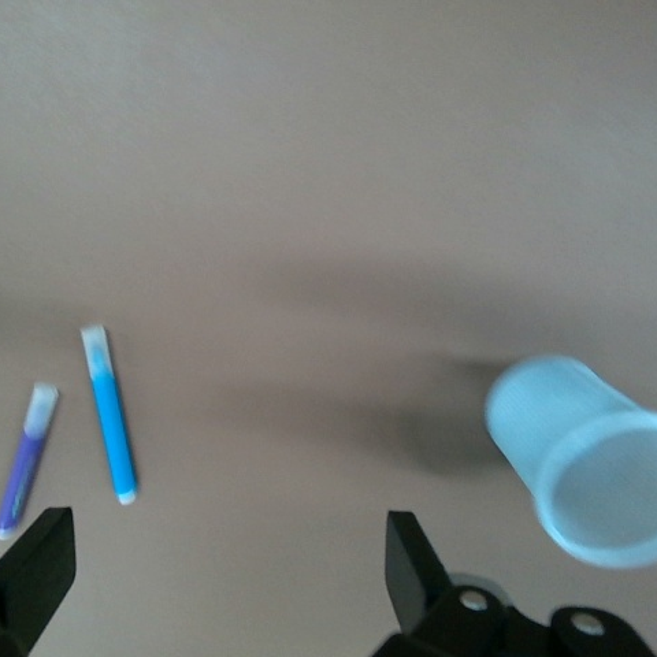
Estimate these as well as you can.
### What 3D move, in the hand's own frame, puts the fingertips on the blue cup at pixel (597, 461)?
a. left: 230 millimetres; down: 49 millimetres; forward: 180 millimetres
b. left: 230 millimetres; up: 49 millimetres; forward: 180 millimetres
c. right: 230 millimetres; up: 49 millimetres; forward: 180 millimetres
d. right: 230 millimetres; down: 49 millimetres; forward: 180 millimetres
d

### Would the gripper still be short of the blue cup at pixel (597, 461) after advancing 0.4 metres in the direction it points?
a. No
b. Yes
a

